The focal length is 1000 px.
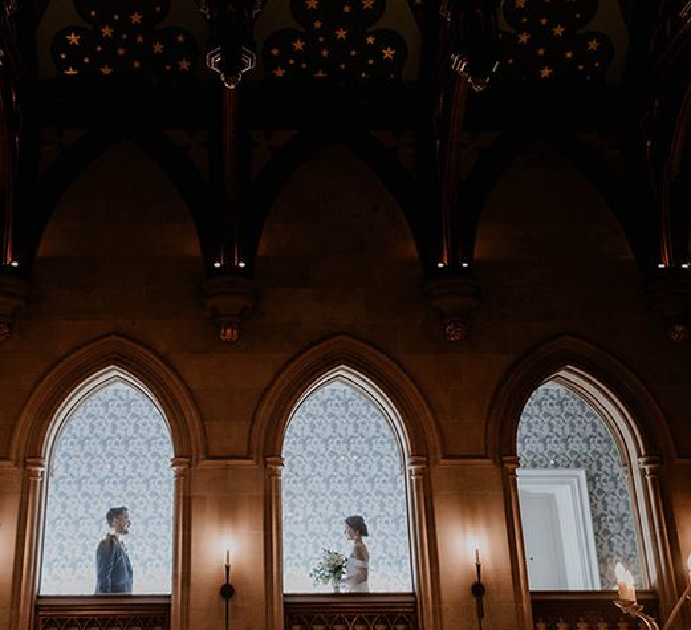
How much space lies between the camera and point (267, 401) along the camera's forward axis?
1005 cm

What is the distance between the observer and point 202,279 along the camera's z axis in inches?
420

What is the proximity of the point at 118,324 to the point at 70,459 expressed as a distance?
157 cm

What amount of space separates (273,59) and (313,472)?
451cm

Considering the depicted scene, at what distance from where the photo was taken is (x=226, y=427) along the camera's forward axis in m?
9.95

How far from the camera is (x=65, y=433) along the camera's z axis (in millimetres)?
10848

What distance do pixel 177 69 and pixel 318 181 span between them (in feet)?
6.36

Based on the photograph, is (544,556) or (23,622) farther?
(544,556)

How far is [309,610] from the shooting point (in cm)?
941

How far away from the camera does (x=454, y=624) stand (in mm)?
9200

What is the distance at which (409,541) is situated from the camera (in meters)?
9.86

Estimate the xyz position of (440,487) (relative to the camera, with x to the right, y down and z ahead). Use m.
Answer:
(0.94, 1.71, 9.78)

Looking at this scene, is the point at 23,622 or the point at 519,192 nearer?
the point at 23,622

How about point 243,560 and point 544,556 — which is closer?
point 243,560

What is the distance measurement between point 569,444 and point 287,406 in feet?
11.4

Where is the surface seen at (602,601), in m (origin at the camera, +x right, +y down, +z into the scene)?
(2.50, 2.78, 9.50)

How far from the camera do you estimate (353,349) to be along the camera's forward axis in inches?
407

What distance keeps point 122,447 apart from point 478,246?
4.43m

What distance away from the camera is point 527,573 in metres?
9.44

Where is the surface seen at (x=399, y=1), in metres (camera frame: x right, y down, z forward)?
(0.58, -3.30, 10.57)

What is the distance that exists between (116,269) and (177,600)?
3.55 meters
